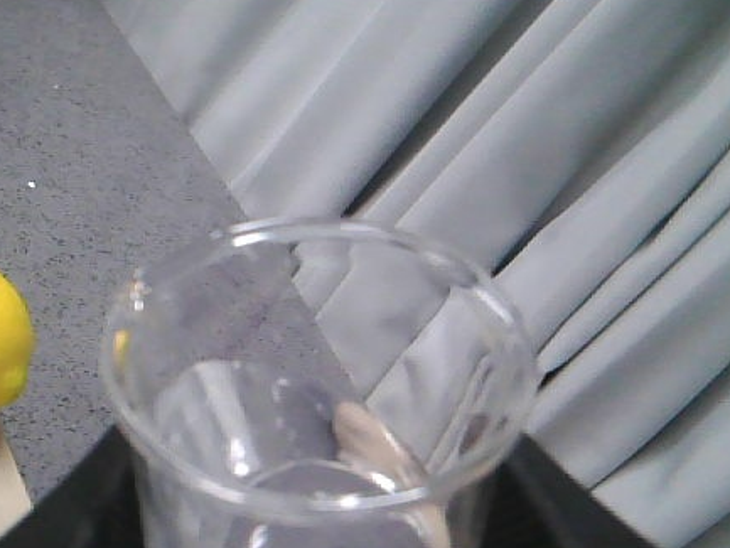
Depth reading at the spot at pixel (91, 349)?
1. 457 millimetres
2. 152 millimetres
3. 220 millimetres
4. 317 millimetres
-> 1.
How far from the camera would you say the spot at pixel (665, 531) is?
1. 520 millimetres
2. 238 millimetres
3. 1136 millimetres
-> 1.
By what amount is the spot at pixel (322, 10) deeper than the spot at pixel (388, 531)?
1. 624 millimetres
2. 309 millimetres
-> 1.
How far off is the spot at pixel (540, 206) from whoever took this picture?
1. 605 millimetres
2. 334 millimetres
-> 1.
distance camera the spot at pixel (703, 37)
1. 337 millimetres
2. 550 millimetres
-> 2.
